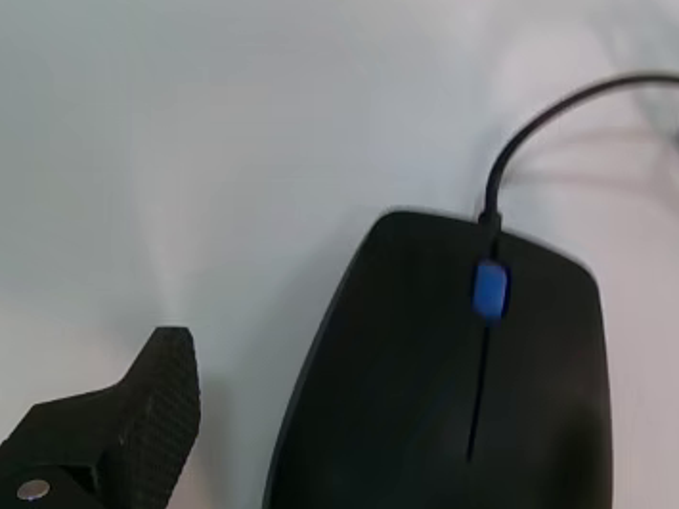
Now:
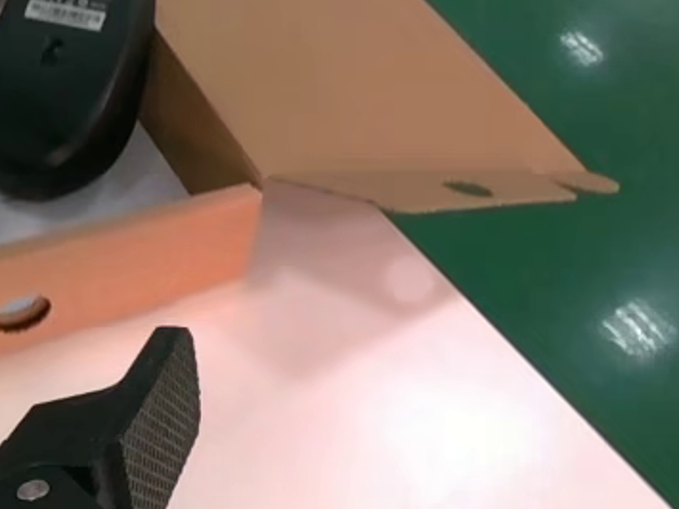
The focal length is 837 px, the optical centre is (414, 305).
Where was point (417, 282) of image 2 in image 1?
out of view
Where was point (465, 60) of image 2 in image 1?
out of view
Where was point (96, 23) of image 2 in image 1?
out of view
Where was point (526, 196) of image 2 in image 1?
out of view
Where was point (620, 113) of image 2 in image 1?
out of view
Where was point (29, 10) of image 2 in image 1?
out of view
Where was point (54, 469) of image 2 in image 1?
on the gripper
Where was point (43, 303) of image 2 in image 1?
out of view
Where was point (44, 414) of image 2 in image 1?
on the gripper
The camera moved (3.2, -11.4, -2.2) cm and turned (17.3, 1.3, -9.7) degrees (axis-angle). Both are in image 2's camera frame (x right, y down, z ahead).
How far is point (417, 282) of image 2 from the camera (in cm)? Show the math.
In image 1: out of view, so can't triangulate
Estimated depth: about 36.8 cm
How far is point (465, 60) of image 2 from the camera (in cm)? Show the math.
In image 1: out of view, so can't triangulate
Estimated depth: about 46.8 cm
